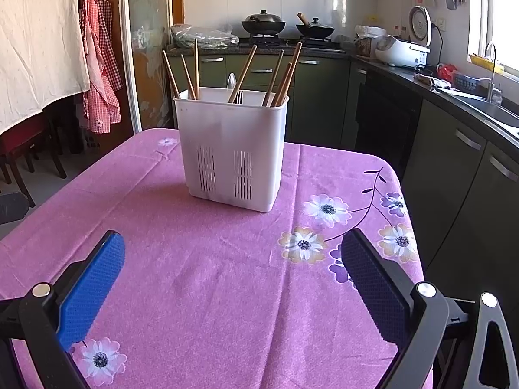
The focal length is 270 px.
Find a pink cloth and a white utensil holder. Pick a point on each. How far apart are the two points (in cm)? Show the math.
Pink cloth: pixel (243, 327), depth ≈ 22.4 cm
White utensil holder: pixel (233, 145), depth ≈ 33.6 cm
Offset across the image ≈ 18.1 cm
Depth offset = 33.6 - 22.4 = 11.2 cm
Total distance = √(offset across the image² + depth offset²) = √(18.1² + 11.2²) = 21.3 cm
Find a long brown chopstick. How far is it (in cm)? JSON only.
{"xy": [192, 93], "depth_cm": 36.9}
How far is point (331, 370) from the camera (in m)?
0.173
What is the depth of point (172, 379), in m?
0.174
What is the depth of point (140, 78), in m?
1.370
